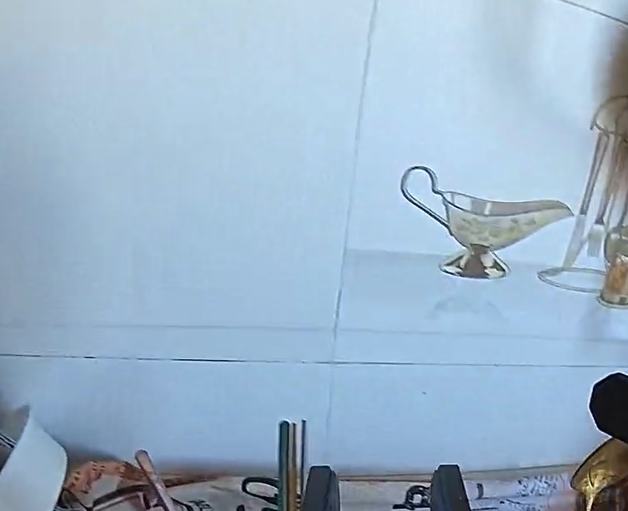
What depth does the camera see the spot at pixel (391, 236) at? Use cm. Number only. 35.8
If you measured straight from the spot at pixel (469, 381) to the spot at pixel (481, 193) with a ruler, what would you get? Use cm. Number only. 16.5
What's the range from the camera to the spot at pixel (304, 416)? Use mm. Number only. 415
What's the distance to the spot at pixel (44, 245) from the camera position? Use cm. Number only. 34.5
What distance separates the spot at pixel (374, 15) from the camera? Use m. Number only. 0.298
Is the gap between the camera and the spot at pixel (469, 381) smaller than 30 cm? No.
